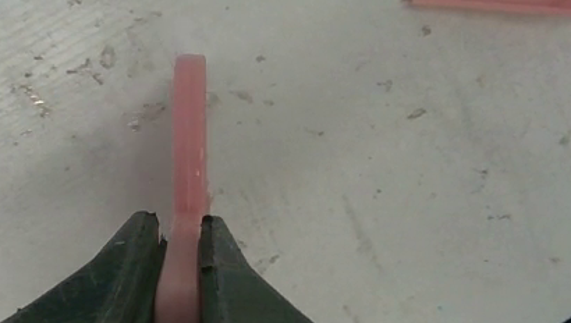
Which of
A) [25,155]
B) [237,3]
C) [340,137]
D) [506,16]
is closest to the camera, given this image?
[25,155]

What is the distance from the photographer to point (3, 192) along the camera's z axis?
0.884 feet

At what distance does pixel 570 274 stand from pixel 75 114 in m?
0.300

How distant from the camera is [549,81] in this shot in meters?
0.366

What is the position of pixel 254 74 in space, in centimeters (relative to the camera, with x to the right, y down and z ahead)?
(-1.7, -4.4, 30.7)

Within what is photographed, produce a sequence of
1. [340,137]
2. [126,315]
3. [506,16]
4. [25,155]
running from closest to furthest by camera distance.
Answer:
1. [126,315]
2. [25,155]
3. [340,137]
4. [506,16]

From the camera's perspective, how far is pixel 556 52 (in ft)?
1.199

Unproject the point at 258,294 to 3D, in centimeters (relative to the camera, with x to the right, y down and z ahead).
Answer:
(-0.4, 2.0, 9.3)

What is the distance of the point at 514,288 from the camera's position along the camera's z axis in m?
0.370

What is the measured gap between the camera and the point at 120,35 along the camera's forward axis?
0.282 metres

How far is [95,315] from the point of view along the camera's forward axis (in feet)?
0.265

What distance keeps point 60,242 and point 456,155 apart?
21.7 cm

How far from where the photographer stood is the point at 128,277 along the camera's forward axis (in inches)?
3.81

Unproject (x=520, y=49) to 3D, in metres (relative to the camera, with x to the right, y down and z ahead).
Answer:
(0.129, -0.063, 0.358)

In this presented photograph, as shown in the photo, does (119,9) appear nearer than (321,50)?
Yes

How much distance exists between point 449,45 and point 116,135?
0.611ft

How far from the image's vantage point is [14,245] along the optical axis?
0.273 metres

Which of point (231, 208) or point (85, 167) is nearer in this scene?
point (85, 167)

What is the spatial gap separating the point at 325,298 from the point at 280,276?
29 millimetres

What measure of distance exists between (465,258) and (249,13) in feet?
0.601

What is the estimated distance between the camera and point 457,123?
1.141 feet

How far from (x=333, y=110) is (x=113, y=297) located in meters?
0.244
